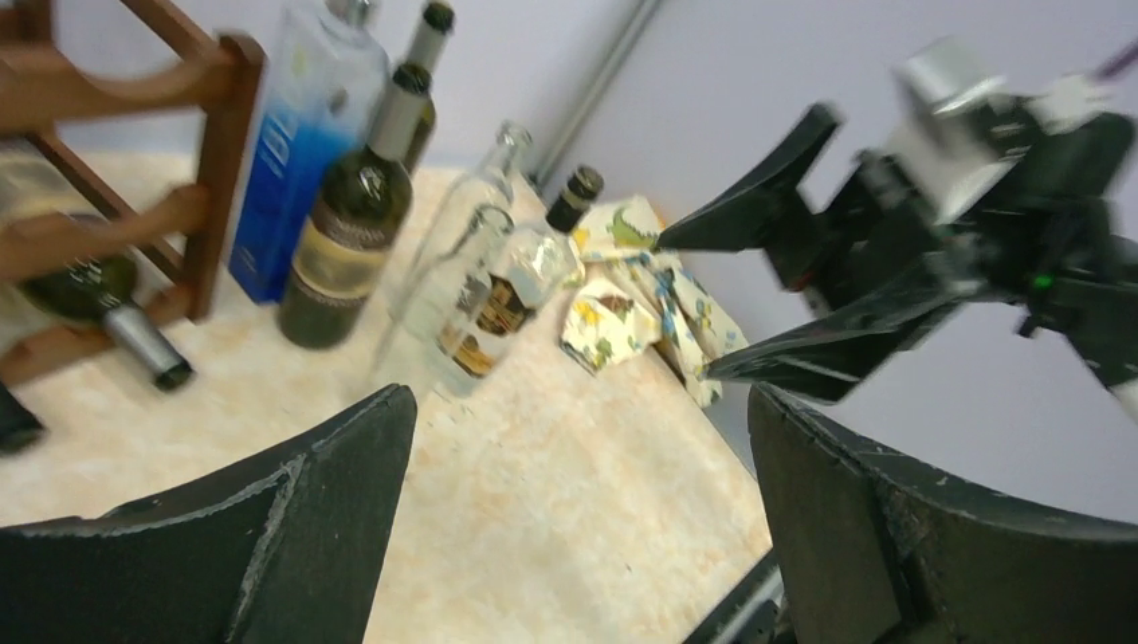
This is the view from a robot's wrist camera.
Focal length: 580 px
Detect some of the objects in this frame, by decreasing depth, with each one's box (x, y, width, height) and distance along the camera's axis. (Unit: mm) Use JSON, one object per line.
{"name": "patterned cloth", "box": [561, 196, 186, 211], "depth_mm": 852}
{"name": "clear glass bottle", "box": [357, 204, 157, 197], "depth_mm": 546}
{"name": "clear glass bottle", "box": [380, 121, 151, 196], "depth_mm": 533}
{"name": "clear glass bottle", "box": [440, 165, 164, 233], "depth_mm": 512}
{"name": "dark green wine bottle", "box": [404, 1, 51, 175], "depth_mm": 512}
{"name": "dark green wine bottle", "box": [276, 63, 155, 286], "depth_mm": 454}
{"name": "dark green wine bottle", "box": [17, 215, 178, 177], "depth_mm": 433}
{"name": "blue glass bottle", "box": [229, 0, 162, 303], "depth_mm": 417}
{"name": "wooden wine rack", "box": [0, 0, 264, 386], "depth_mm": 416}

